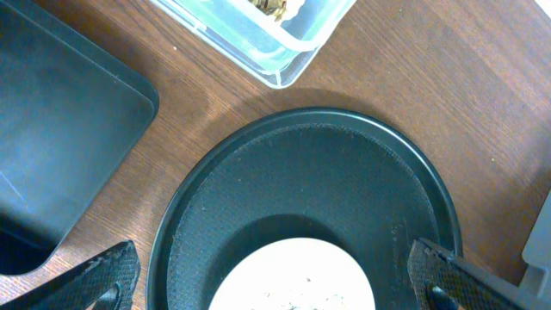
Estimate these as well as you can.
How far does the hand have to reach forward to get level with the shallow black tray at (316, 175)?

In the pointing direction, the distance still to close between the jaws and the shallow black tray at (316, 175) is 8.2 in.

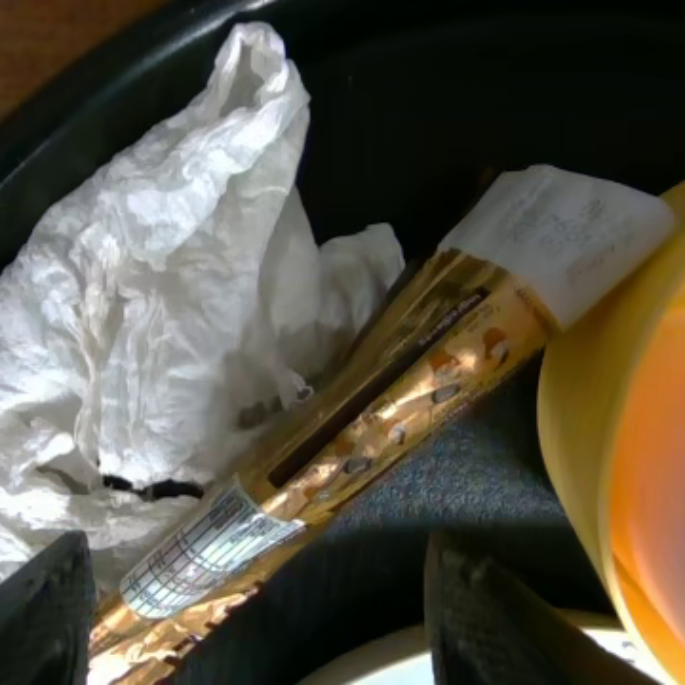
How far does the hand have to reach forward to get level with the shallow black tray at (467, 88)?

In the pointing direction, the distance still to close between the jaws and the shallow black tray at (467, 88) is 2.7 in.

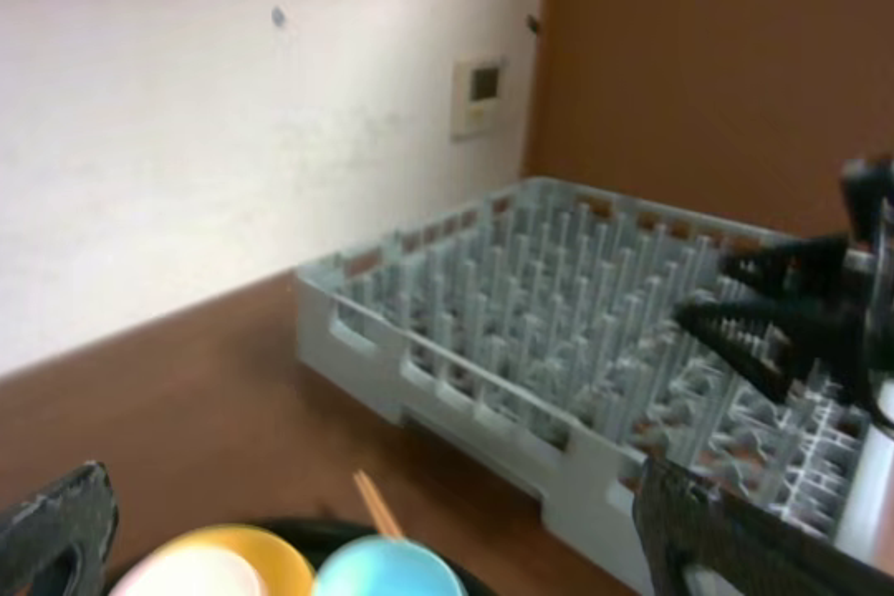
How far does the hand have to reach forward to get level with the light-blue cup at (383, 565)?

In the pointing direction, the distance still to close between the jaws and the light-blue cup at (383, 565) is 5.3 in.

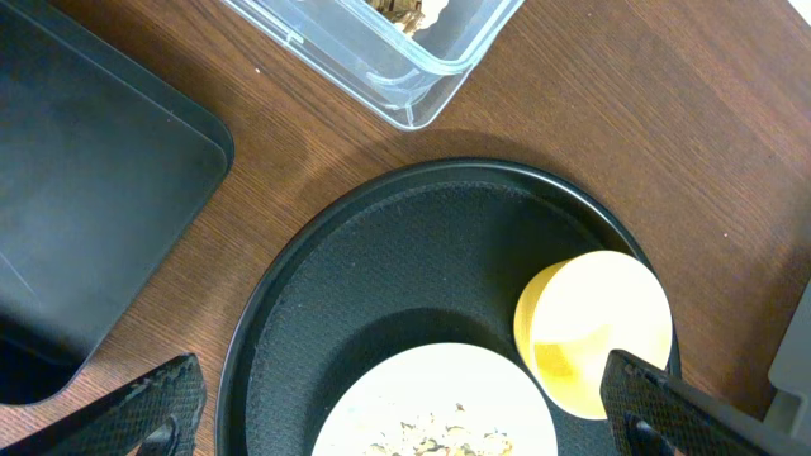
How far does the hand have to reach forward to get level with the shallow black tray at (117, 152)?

In the pointing direction, the distance still to close between the jaws and the shallow black tray at (117, 152) is 7.2 in.

